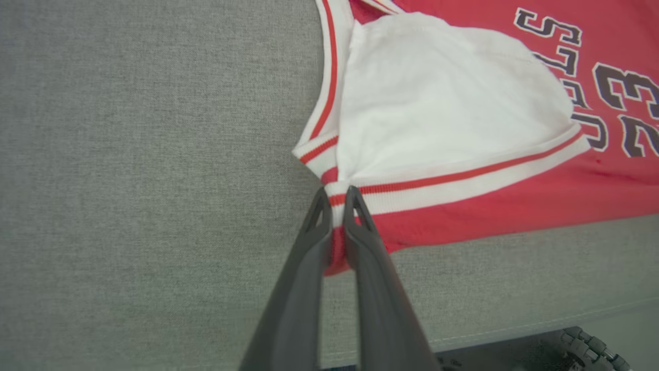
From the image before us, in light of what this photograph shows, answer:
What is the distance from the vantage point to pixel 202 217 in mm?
139

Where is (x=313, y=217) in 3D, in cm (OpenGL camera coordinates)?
(-0.5, -1.4, -8.9)

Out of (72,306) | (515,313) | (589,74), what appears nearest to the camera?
(72,306)

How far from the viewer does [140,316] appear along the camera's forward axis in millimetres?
131

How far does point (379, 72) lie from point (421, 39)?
0.038 m

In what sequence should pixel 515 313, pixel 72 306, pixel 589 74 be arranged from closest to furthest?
1. pixel 72 306
2. pixel 515 313
3. pixel 589 74

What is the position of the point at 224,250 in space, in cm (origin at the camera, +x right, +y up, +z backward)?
(-5.8, -4.1, -13.9)

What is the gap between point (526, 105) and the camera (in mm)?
162

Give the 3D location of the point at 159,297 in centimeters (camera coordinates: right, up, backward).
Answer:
(-9.2, -6.6, -13.3)

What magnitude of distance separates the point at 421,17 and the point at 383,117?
8.9 centimetres

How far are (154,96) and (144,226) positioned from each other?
0.243 ft

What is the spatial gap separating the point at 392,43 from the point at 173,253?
0.178 metres

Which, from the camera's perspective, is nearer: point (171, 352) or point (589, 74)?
point (171, 352)

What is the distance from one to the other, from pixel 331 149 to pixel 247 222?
0.212 feet

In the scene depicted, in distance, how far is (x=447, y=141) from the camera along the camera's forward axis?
0.470 ft

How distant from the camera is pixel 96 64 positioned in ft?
0.461

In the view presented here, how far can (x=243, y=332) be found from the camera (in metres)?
0.139

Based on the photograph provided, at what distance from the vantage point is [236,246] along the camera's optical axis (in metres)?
0.140

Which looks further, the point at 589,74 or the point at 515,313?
the point at 589,74

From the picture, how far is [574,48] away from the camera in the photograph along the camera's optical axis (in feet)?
0.619

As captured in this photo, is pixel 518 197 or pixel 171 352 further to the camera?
pixel 518 197

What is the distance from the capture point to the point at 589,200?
168mm

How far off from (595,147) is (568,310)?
0.394 ft
